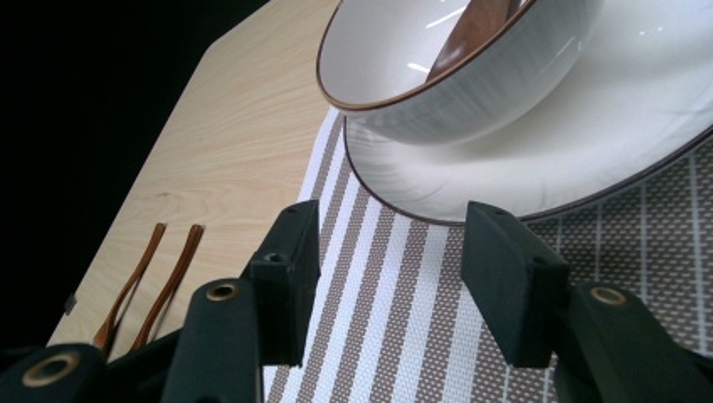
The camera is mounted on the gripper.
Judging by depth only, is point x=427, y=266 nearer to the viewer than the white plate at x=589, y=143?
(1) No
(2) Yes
1
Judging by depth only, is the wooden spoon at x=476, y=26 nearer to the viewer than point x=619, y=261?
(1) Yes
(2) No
2
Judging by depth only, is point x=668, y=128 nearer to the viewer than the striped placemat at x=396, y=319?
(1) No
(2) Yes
2
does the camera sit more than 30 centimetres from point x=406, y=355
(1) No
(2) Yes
1
